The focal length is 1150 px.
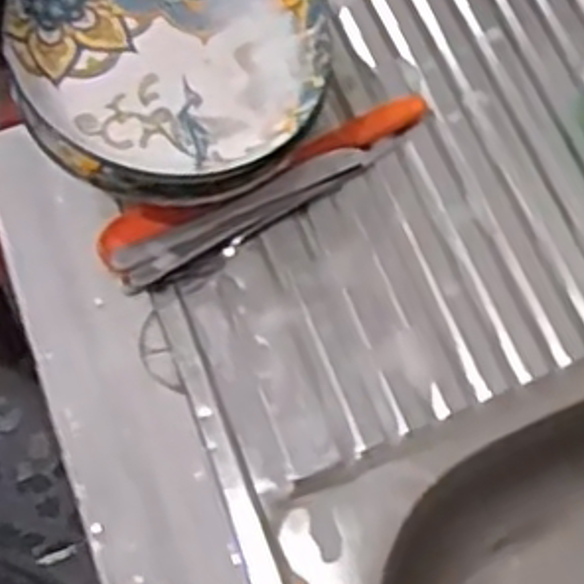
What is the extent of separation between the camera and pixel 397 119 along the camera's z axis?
865 millimetres

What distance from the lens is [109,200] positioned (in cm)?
83.9

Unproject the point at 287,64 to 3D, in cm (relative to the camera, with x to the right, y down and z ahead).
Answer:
(-0.4, -16.7, 83.5)

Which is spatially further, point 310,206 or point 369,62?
point 369,62

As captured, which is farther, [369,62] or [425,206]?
[369,62]

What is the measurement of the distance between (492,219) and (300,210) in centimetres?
14.2

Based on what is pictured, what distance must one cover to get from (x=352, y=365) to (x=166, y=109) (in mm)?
222

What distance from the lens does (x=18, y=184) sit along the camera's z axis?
2.803 feet

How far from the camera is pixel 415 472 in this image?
78.1 centimetres

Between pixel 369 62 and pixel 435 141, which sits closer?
pixel 435 141

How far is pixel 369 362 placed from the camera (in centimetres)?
80.9

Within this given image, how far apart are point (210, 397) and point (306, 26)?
278 millimetres

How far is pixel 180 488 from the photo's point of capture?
2.587 ft

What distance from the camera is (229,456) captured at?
79.4 centimetres

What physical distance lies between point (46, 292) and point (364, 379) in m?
0.232

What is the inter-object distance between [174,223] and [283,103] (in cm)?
11.6

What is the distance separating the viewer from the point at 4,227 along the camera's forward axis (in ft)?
2.766

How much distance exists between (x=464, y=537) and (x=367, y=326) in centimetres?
17.6

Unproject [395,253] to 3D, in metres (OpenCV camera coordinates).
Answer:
(0.075, -0.028, 0.828)

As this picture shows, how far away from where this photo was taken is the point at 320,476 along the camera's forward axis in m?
0.788

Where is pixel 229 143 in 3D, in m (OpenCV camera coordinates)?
(-0.043, -0.104, 0.799)
